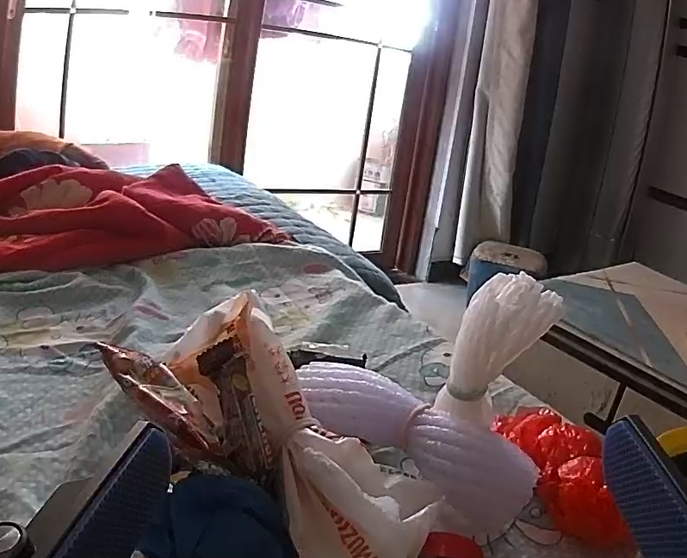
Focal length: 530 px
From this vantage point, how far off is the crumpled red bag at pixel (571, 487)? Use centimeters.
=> 25.1 cm
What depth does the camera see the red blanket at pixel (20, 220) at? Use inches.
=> 20.9 in
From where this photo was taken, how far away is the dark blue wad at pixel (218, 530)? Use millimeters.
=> 204 mm
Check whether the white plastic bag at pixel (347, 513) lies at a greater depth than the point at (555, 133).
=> no
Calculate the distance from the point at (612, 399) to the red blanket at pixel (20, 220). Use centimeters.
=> 97.7 cm
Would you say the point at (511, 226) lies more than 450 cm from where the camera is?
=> no
